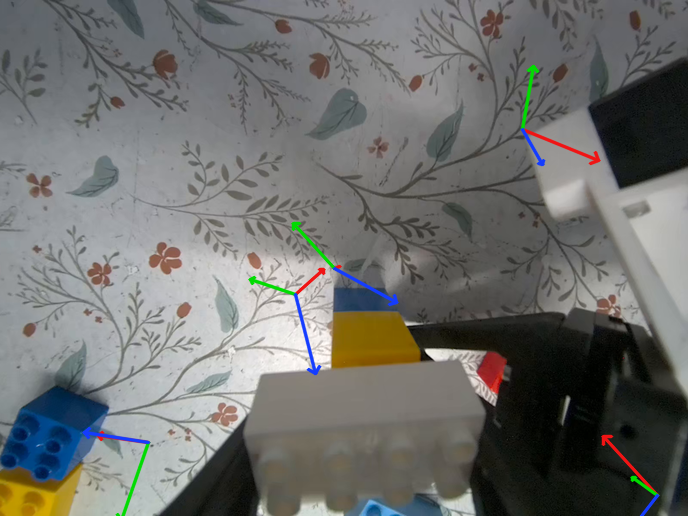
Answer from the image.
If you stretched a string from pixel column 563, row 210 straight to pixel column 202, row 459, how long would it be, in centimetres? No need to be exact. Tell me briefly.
That's roughly 23 cm.
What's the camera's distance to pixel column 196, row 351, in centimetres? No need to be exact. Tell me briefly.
Its depth is about 18 cm.
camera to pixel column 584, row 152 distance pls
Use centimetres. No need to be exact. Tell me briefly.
It's roughly 8 cm from the lens.
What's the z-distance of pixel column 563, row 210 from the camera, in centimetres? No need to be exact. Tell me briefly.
Its depth is about 9 cm.
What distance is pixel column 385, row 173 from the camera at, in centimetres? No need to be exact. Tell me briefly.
About 16 cm from the camera.
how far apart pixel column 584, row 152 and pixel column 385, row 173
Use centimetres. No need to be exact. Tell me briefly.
Around 10 cm, point to point.
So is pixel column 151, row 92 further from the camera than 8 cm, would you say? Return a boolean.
True
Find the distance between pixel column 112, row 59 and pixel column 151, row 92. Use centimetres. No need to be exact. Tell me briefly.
It's about 2 cm.
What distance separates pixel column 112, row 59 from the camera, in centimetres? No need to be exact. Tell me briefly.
It's roughly 15 cm from the lens.
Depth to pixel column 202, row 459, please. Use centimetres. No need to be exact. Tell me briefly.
19 cm, roughly.
